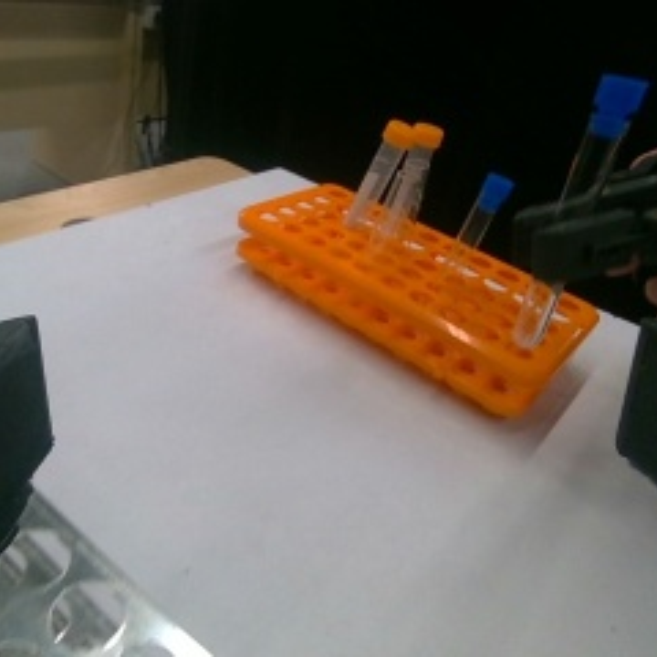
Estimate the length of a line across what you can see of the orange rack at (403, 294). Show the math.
Actual size ≈ 23.5 cm
Edge pixels: (243, 216), (558, 368)
Apparent size = sqrt((558 - 243)^2 + (368 - 216)^2) = 350 px
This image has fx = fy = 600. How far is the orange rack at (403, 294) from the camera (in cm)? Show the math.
Distance = focal length * actual size / apparent size = 600 * 23.5 / 350 = 40.3 cm
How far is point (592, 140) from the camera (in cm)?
22.9
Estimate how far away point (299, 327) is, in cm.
41.6
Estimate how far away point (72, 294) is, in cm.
40.2
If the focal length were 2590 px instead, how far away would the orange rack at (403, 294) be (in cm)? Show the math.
Distance = focal length * actual size / apparent size = 2590 * 23.5 / 350 = 173.9 cm
